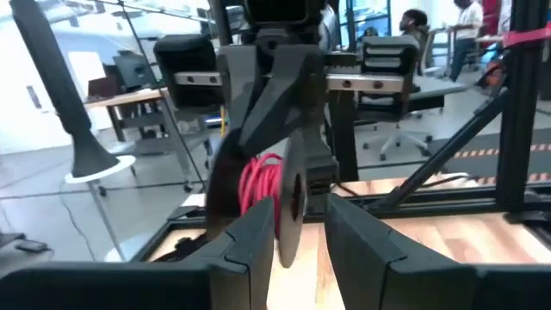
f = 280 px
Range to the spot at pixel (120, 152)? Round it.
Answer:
3.0 m.
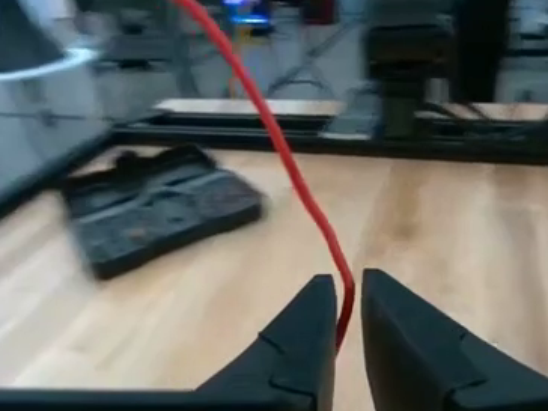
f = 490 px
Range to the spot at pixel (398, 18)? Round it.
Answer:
0.4 m.
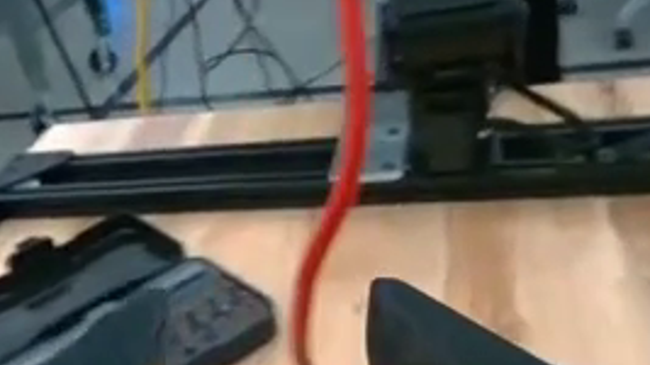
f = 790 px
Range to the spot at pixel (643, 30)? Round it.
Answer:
2.6 m.
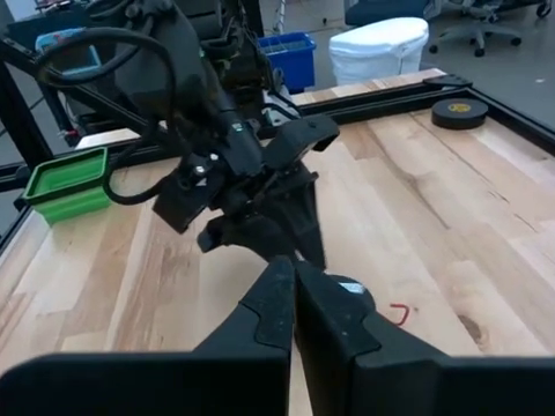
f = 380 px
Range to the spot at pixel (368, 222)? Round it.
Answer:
0.4 m.
